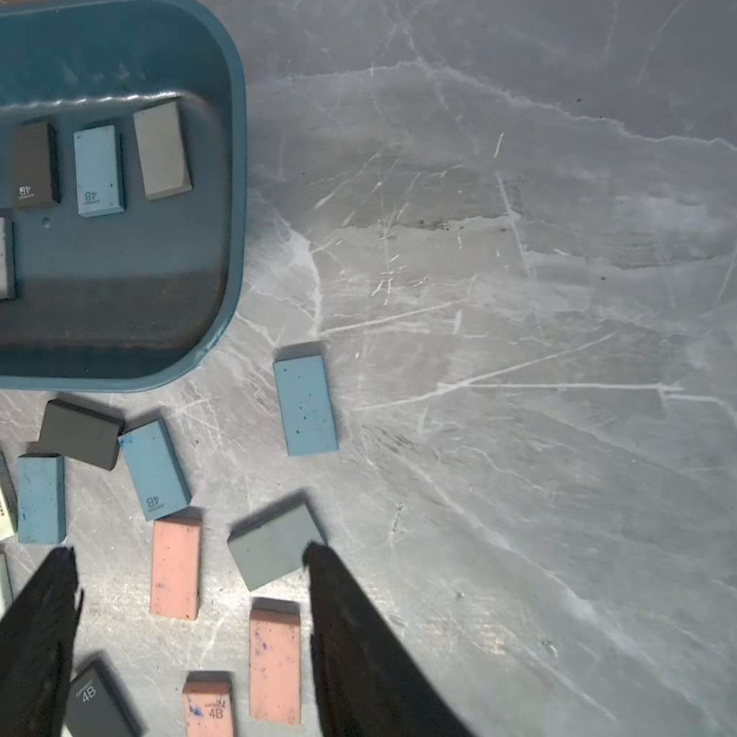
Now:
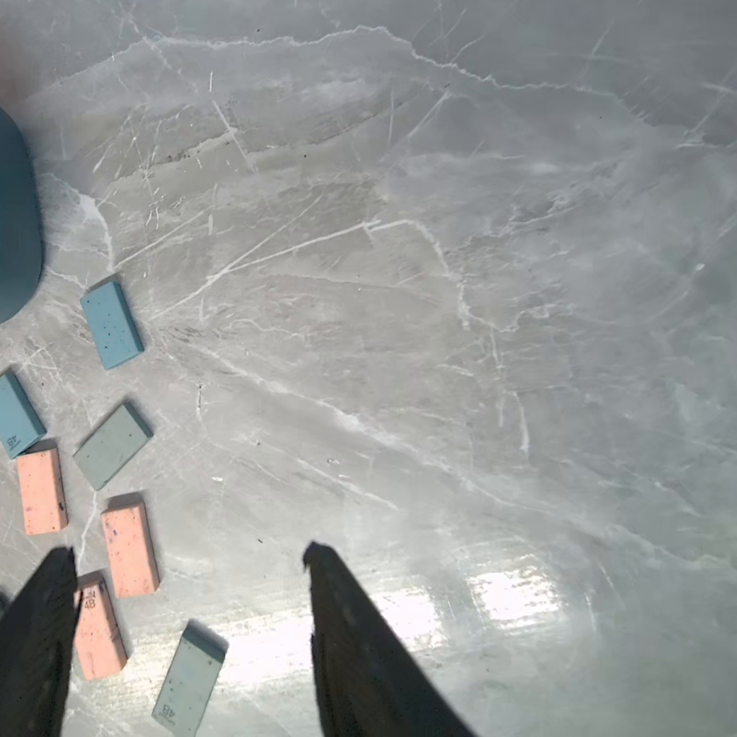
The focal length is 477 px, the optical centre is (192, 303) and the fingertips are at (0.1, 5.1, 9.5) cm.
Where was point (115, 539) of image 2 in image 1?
[264, 653]
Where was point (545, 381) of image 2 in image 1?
out of view
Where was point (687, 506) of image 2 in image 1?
out of view
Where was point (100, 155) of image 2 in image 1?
[329, 190]
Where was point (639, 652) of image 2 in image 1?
out of view
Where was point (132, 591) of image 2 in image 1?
[272, 716]
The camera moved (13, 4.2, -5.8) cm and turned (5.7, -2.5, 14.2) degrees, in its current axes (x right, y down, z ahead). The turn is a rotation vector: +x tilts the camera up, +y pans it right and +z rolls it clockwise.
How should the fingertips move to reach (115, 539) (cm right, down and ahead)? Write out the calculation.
Same point in image 1: (264, 653)
Lens distortion: small
Corrected for the turn = (264, 653) rotated by (-5.7, 2.5, -14.2) degrees = (390, 702)
Shift in x = 390 - 115 = 275 px
Pixels from centre = 390 - 192 = 198 px
Depth = (focal length * move right - pixels from centre * move ahead) / shift = (477 * 13 - 198 * (-5.8)) / 275 = (6201 - (-1148.4)) / 275 = 7349.4 / 275 = 26.7 cm
Right of the camera ≈ -4.3 cm
Down from the camera ≈ 12.4 cm
Offset = (right, down, depth) - fingertips = (-4.3, 12.4, 26.7) - (0.1, 5.1, 9.5) = (-4.4, 7.3, 17.2) cm
Is that point where the fingertips would close? no
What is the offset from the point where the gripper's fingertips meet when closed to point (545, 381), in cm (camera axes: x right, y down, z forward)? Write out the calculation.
Same point in image 1: out of view, so can't triangulate
Estimated depth ≈ 23.1 cm
Right of the camera ≈ 17.2 cm
Down from the camera ≈ 3.6 cm
Offset = (right, down, depth) - fingertips = (17.2, 3.6, 23.1) - (0.1, 5.1, 9.5) = (17.1, -1.5, 13.6) cm
Is that point where the fingertips would close? no
